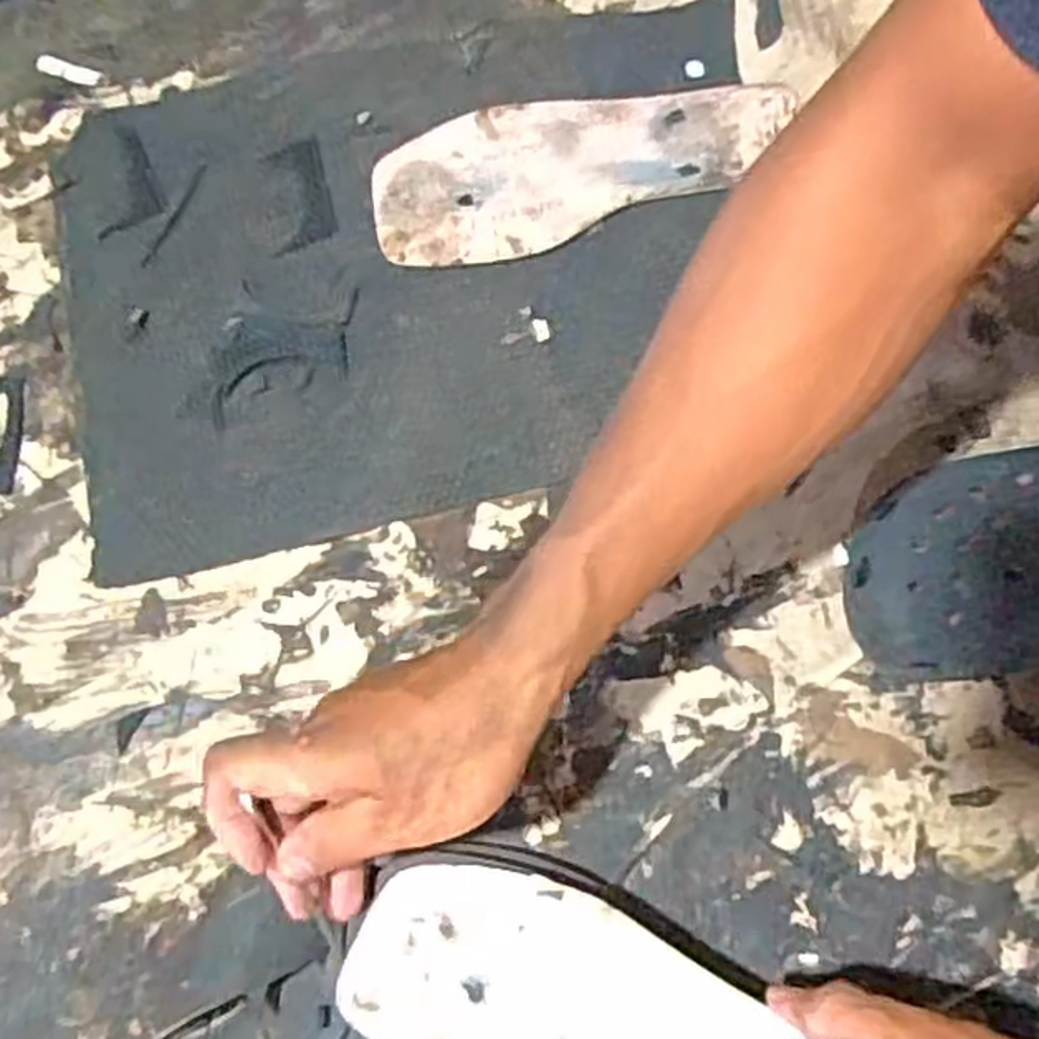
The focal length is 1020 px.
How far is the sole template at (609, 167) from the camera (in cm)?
58.8
